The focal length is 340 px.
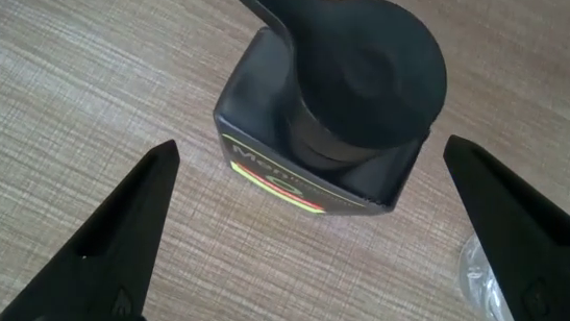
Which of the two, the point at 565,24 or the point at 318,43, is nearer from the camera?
the point at 318,43

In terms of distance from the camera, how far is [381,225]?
0.198m

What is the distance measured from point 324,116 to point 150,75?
0.162 m

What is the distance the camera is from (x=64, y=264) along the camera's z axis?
7.2 cm

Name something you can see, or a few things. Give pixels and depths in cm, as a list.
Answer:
- black bottle [331,106]: 6.3 cm

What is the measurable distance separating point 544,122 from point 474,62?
61 millimetres

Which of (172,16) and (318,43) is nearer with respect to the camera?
(318,43)

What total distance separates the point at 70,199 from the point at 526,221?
0.199m

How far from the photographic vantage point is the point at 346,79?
6.3 centimetres

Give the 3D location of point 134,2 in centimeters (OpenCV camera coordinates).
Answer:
(-8.8, -9.2, 20.0)

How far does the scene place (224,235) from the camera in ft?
0.613

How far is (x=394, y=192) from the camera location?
0.319 ft

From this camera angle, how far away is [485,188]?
9.9 cm

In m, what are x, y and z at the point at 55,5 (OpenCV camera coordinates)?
(-0.131, -0.088, 0.194)

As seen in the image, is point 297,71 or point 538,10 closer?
point 297,71

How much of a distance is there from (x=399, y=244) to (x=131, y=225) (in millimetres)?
158

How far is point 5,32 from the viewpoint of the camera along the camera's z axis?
0.189 meters

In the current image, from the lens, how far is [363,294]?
191 mm
